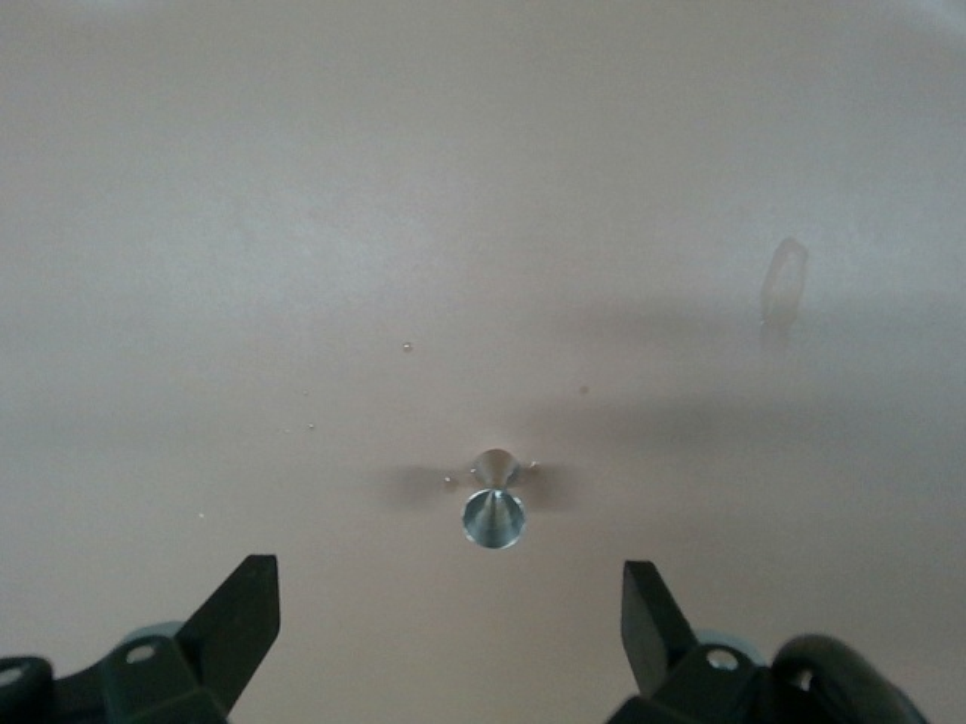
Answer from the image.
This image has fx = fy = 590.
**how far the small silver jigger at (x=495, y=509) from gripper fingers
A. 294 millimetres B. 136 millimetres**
A

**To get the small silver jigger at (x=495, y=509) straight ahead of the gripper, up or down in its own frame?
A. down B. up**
A

